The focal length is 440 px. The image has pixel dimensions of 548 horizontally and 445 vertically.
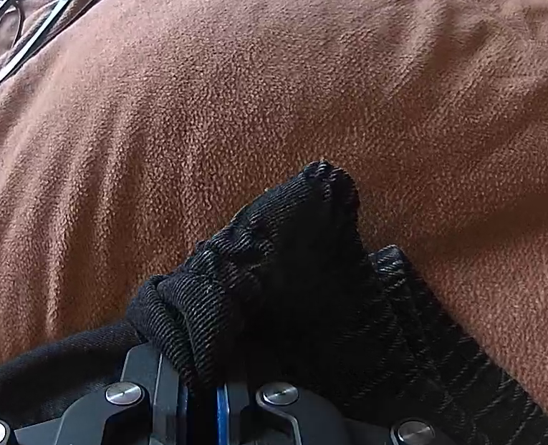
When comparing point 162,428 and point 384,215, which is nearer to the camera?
point 162,428

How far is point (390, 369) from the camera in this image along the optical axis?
123 mm

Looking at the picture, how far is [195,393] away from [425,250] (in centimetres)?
8.4

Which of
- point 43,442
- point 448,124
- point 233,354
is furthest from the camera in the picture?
point 448,124

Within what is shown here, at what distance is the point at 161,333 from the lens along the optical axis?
0.310ft

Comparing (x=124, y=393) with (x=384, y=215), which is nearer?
(x=124, y=393)

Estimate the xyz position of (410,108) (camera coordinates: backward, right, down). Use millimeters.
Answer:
(-144, 46, -37)

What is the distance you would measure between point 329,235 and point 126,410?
0.218ft

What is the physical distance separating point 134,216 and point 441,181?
105mm

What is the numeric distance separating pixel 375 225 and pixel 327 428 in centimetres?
8.1

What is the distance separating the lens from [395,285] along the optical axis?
131mm

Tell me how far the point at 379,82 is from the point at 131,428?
0.423ft

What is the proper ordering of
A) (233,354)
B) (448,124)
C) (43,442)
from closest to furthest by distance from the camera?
(43,442)
(233,354)
(448,124)

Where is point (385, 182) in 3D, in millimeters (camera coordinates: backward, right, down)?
(-143, 36, -13)

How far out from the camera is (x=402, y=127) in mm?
144

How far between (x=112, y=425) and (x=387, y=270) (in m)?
0.090

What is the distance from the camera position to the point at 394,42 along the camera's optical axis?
0.154 m

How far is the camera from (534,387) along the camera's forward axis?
0.112 m

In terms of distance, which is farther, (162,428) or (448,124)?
(448,124)

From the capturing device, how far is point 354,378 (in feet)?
0.401

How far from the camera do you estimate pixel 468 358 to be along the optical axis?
12.2cm

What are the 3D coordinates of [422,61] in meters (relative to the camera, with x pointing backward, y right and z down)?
(-0.149, 0.055, -0.056)

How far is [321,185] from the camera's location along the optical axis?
0.380 ft
